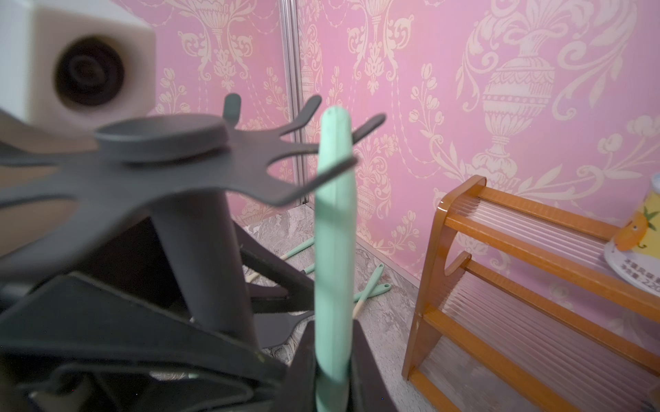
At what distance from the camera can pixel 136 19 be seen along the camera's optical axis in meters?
0.071

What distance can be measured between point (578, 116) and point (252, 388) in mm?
421

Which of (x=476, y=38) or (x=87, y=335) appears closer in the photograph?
(x=87, y=335)

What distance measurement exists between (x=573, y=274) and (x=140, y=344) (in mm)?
257

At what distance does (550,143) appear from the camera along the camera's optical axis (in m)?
0.311

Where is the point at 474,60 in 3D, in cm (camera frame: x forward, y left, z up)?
(35.3, -21.9, 20.2)

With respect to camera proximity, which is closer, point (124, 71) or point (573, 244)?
point (124, 71)

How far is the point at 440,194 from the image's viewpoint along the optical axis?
46.1 cm

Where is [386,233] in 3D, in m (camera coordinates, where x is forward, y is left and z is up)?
(0.620, -0.151, -0.079)

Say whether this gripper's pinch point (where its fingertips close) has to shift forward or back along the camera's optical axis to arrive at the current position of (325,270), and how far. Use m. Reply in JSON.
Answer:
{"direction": "back", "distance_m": 0.034}

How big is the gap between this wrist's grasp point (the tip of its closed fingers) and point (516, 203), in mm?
271

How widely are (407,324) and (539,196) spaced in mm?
303

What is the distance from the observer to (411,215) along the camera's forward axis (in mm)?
535

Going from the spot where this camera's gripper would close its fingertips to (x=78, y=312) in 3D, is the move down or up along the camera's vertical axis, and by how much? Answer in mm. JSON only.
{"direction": "up", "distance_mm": 22}

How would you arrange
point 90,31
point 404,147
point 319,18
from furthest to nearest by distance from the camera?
1. point 319,18
2. point 404,147
3. point 90,31

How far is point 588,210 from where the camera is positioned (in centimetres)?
30.0

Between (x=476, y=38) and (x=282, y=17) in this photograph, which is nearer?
(x=476, y=38)

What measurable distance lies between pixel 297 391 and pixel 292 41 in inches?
31.57

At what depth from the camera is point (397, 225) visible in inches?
22.76

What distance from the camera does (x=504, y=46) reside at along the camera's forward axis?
32.0 cm

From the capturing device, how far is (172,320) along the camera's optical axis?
7.4cm

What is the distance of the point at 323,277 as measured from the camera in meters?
0.062

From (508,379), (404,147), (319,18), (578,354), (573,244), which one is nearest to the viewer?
(573,244)

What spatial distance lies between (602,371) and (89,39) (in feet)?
1.469

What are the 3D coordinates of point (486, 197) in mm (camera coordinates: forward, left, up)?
(274, -185, 5)

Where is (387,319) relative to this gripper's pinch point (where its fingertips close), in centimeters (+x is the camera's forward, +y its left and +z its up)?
(37.3, -11.5, -17.2)

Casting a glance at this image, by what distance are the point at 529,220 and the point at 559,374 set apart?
15.6cm
